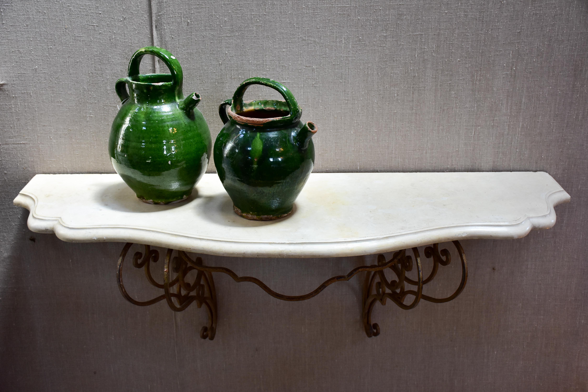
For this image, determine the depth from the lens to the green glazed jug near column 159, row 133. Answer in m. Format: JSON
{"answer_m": 1.26}
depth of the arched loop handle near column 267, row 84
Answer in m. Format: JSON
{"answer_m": 1.21}
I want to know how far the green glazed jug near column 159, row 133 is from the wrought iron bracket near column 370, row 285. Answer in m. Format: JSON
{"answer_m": 0.64}
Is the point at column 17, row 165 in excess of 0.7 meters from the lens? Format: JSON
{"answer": true}
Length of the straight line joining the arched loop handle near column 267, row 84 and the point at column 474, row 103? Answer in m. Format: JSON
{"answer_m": 0.52}
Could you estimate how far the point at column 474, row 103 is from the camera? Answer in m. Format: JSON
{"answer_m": 1.46}
